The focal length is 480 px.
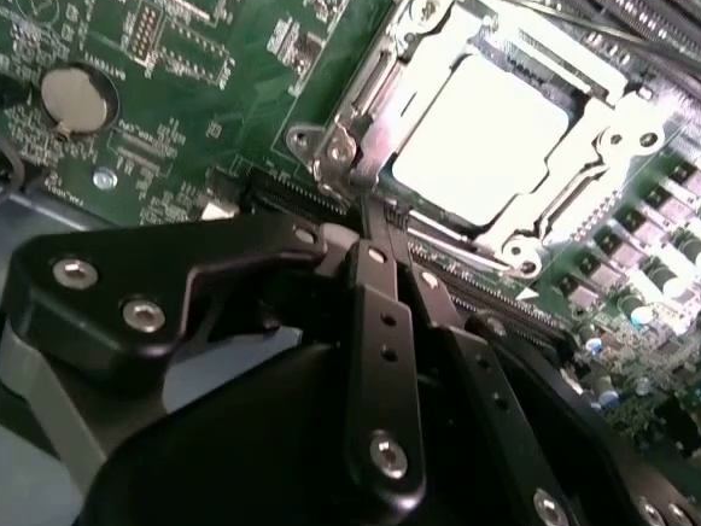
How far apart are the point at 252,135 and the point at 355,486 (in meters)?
0.12

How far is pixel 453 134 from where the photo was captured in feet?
0.47

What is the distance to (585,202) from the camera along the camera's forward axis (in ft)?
0.53

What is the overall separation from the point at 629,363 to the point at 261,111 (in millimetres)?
178

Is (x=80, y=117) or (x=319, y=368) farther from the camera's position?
(x=80, y=117)

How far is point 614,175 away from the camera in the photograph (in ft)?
0.51

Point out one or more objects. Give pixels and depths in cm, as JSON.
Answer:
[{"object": "thin metal lever", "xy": [533, 6], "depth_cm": 12.9}, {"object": "coin battery", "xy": [76, 99], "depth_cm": 14.1}, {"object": "cpu cover", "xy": [617, 114], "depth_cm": 14.2}, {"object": "green motherboard", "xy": [197, 109], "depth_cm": 14.8}]

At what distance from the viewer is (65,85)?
0.14m

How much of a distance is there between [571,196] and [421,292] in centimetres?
7.4

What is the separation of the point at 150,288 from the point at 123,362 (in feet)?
0.04

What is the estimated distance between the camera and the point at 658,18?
0.426 feet

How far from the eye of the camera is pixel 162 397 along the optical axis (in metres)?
0.07

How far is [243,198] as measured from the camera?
0.490 feet

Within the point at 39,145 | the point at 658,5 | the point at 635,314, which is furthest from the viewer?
the point at 635,314

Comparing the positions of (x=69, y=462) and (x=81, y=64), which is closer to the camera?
(x=69, y=462)

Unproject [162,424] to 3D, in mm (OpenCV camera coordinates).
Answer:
(-25, 21, 63)

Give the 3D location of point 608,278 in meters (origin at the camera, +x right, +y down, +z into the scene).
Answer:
(0.091, 0.005, 0.170)

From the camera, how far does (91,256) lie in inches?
2.92
